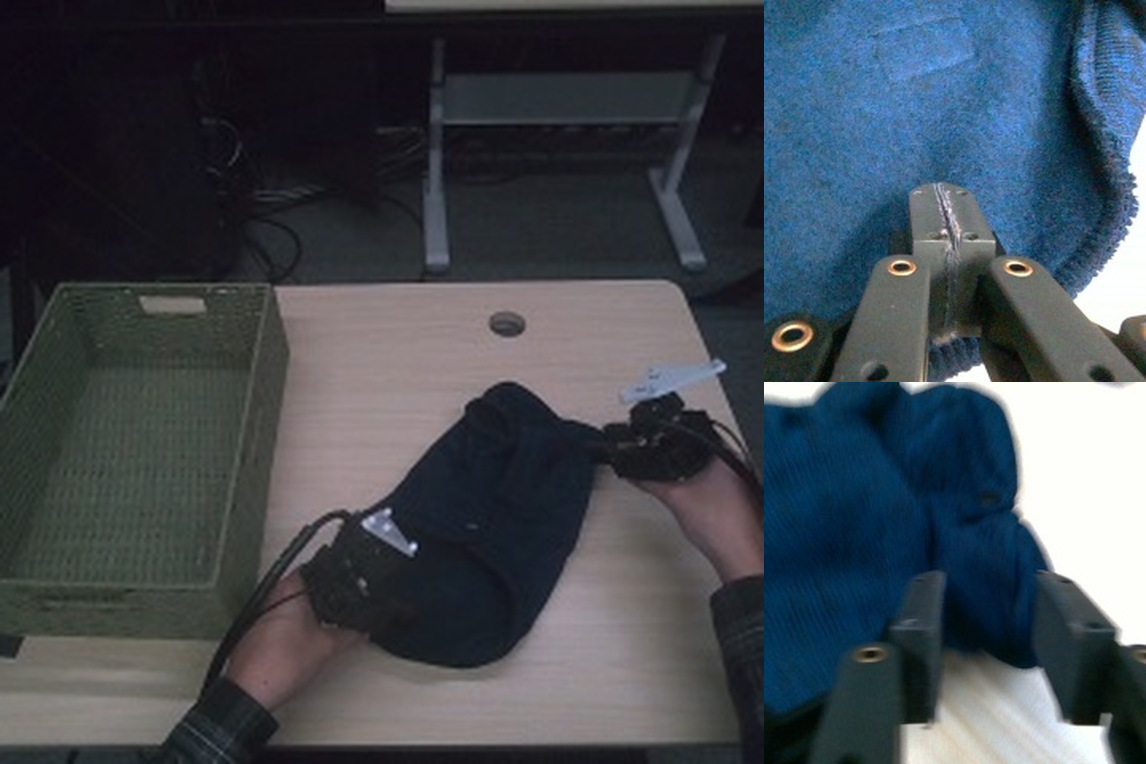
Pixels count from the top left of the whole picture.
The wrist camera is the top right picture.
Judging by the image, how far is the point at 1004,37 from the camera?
0.142 meters

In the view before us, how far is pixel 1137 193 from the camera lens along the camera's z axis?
0.498ft

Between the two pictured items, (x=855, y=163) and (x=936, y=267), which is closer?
(x=936, y=267)

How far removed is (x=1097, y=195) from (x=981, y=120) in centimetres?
4.7

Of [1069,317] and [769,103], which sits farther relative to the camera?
[769,103]

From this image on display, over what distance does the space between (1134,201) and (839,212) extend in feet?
0.310

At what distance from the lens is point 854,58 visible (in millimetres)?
115

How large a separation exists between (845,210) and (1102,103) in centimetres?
9.9

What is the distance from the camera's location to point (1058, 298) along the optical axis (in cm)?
6.5

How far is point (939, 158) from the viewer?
4.63 inches

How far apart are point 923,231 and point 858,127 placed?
5.0cm

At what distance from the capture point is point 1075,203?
0.124 meters

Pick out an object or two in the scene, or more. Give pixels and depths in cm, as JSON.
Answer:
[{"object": "blue knit", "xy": [768, 144], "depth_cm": 9.7}]

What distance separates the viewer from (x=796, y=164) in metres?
0.099

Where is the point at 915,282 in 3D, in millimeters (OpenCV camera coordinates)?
(-8, 18, 67)

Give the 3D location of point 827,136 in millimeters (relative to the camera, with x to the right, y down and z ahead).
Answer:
(-41, -17, 106)

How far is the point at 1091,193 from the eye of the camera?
0.410 ft

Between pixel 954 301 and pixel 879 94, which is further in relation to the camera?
pixel 879 94
